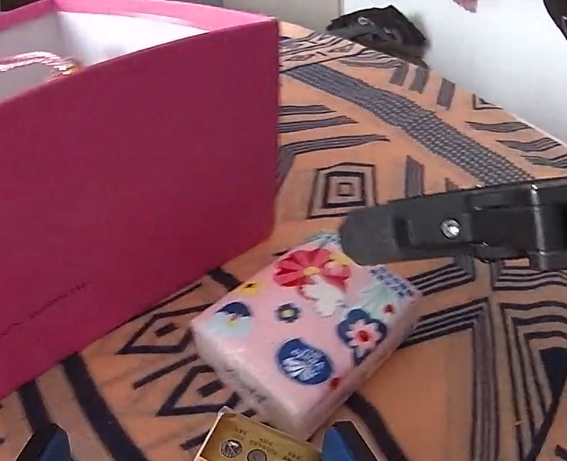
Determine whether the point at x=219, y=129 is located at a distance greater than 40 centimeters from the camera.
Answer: no
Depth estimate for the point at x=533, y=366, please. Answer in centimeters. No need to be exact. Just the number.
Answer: 17
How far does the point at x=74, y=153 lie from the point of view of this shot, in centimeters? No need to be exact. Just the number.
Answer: 12
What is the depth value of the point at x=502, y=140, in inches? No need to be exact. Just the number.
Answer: 13
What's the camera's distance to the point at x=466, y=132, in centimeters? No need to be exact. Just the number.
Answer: 33
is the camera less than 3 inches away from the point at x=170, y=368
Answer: no
